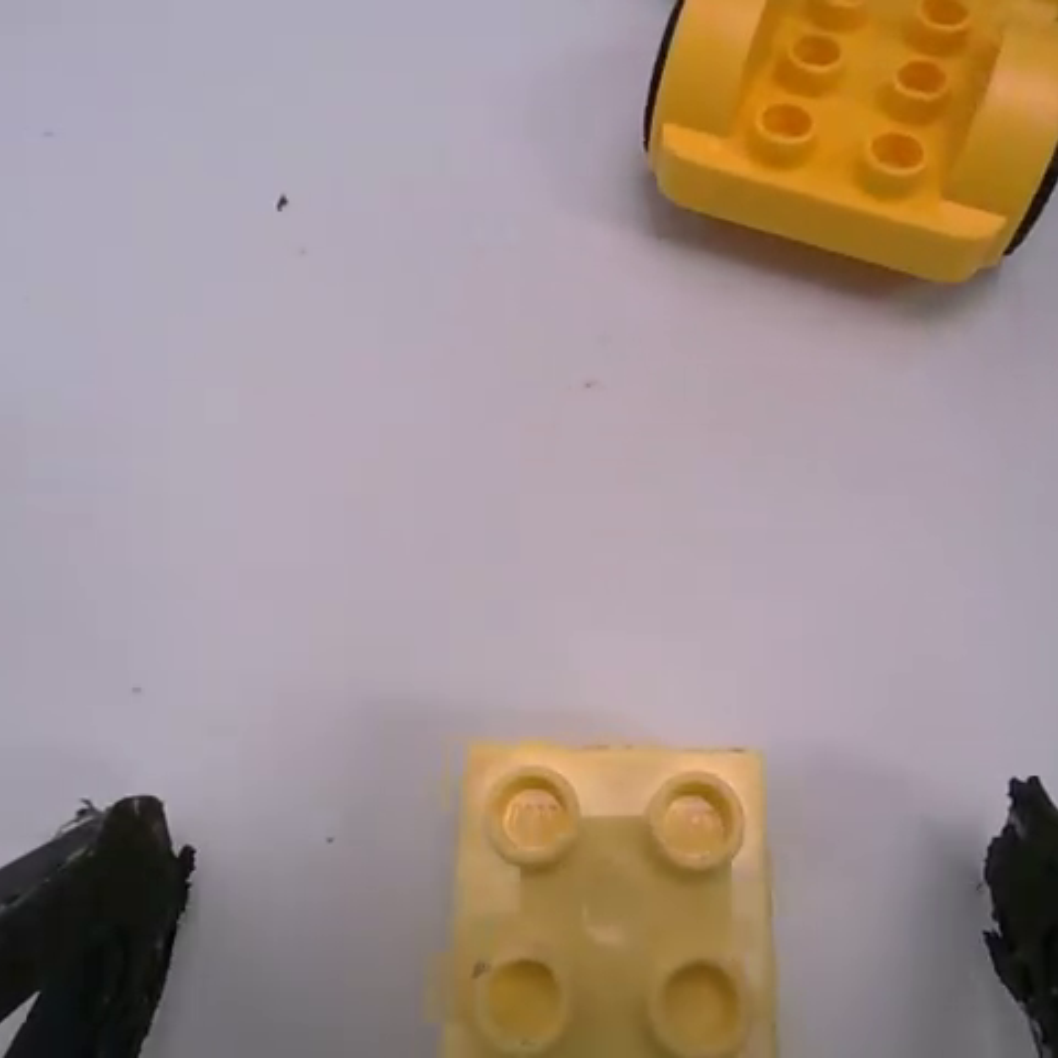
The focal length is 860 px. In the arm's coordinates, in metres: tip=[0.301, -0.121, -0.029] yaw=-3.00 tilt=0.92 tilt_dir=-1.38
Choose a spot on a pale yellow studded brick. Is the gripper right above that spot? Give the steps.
Pale yellow studded brick: at (611, 926)
Where the gripper would land: (578, 849)
Error right in the picture ≈ 0.004 m
Error up in the picture ≈ -0.009 m
Picture right, in the arm's axes = (cos(yaw), sin(yaw)) = (cos(-3.00), sin(-3.00)) = (-0.990, -0.141)
Picture up, in the arm's axes = (-sin(yaw), cos(yaw)) = (0.141, -0.990)
Move = error right * picture right + error up * picture up = 0.004 * (-0.990, -0.141) + (-0.009) * (0.141, -0.990) = (-0.005, 0.008) m
New position = tip + move = (0.301, -0.121) + (-0.005, 0.008) = (0.296, -0.113) m
Length of the move = sqrt((-0.005)^2 + 0.008^2) = 0.009 m
Lined up (within 0.02 m)? 0.009 < 0.02, so yes
